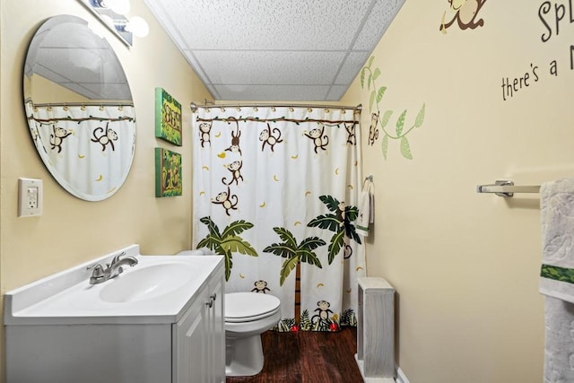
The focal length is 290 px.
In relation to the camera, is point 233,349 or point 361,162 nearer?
point 233,349

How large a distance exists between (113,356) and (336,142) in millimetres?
2070

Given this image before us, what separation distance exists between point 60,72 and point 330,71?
202cm

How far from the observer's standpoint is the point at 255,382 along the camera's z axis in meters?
1.82

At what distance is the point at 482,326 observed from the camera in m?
1.03

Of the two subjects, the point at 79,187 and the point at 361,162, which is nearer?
the point at 79,187

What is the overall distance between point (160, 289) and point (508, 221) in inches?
52.9

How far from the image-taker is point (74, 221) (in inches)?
42.5

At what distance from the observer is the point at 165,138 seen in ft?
6.04

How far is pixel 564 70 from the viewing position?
71 centimetres

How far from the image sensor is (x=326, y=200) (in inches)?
96.0

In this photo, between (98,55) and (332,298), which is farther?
(332,298)

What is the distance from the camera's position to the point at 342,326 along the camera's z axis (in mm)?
2463

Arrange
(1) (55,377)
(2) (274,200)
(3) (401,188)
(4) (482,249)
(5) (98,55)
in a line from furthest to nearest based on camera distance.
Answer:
1. (2) (274,200)
2. (3) (401,188)
3. (5) (98,55)
4. (4) (482,249)
5. (1) (55,377)

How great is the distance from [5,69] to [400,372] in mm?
2219

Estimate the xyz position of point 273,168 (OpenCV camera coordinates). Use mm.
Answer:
(-109, -195, 2418)

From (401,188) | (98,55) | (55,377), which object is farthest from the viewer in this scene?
(401,188)

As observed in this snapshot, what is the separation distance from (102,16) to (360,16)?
1383 millimetres

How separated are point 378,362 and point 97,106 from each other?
2.02 metres

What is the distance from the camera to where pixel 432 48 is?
1.35m

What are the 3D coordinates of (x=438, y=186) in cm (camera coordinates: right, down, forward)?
(69, -2, 132)

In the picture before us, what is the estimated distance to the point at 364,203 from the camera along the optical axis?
2137mm

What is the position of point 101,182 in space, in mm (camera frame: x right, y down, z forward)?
(-786, -38, 1230)
